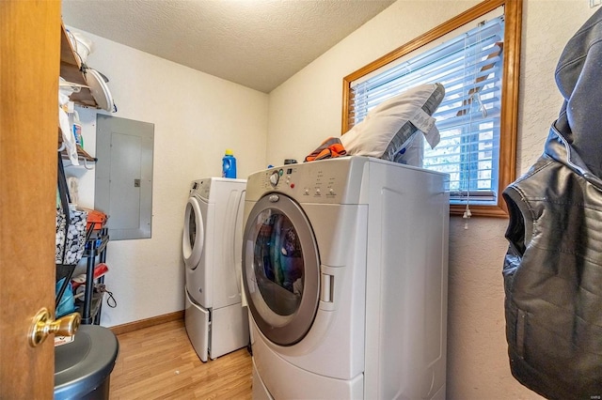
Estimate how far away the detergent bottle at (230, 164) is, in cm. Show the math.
Edges: (229, 149), (229, 178)
Actual size ≈ 27.9 cm
Apparent size = 178 - 149 = 29 px
Focal length ≈ 250 px
Distance = focal length × actual size / apparent size = 250 × 27.9 / 29 = 240.5 cm
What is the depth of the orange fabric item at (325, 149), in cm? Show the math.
Edges: (304, 159), (346, 151)
Actual size ≈ 19.6 cm
Apparent size = √((346 - 304)² + (159 - 151)²) = 43 px
Distance = focal length × actual size / apparent size = 250 × 19.6 / 43 = 114.0 cm
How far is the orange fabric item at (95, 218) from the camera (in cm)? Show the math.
Edges: (86, 219), (107, 219)
Actual size ≈ 12.2 cm
Apparent size = 107 - 86 = 21 px
Distance = focal length × actual size / apparent size = 250 × 12.2 / 21 = 145.2 cm
